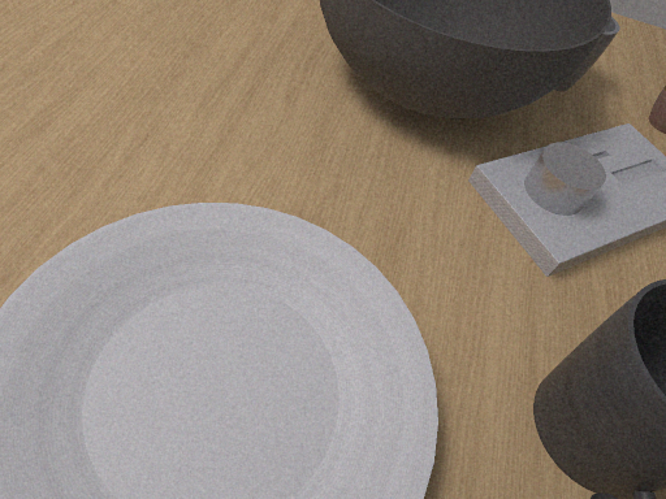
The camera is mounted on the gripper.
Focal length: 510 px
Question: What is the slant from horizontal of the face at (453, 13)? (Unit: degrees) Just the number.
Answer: 45

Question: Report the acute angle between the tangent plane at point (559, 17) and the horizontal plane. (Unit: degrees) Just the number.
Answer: 75

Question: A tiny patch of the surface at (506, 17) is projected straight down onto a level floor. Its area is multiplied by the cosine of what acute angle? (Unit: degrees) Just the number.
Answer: 55

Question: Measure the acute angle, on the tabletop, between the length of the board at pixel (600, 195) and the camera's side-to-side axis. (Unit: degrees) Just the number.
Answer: 27

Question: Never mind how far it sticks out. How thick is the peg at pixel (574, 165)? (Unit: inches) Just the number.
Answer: 2

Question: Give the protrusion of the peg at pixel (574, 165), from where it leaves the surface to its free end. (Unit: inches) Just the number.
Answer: 1

